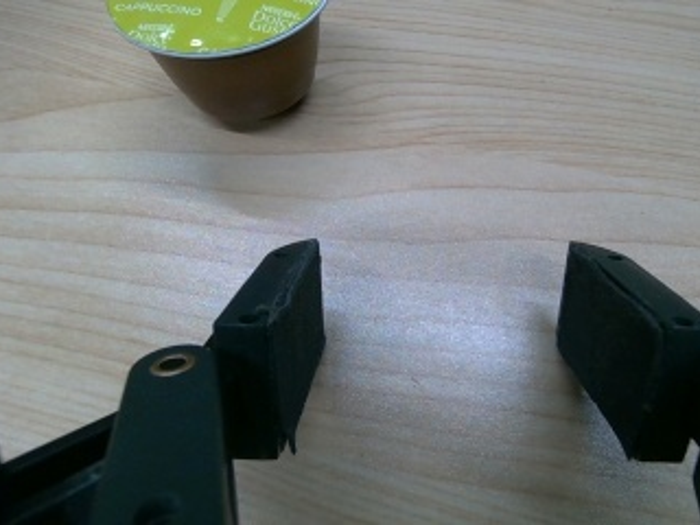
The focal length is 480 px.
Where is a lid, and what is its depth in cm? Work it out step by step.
Position in the image: (180, 27)
Edges: (119, 29), (298, 29)
Size in pixels = 298 - 119 = 179 px
Physical size: about 4.0 cm
Distance = focal length * physical size / size in pixels = 480 * 4.0 / 179 = 10.7 cm
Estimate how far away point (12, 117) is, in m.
0.141
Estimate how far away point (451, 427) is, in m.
0.098
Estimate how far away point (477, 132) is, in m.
0.139
